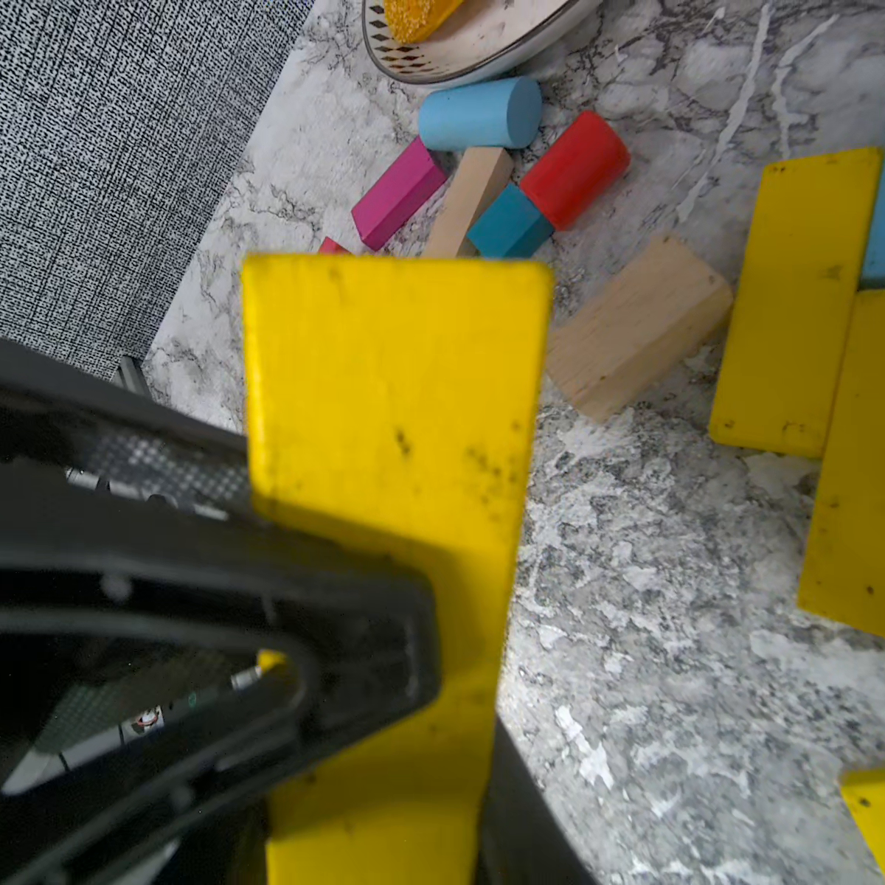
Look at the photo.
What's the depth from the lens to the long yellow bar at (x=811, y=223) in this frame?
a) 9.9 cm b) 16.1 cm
b)
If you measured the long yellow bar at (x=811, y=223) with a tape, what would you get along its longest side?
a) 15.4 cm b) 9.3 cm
b)
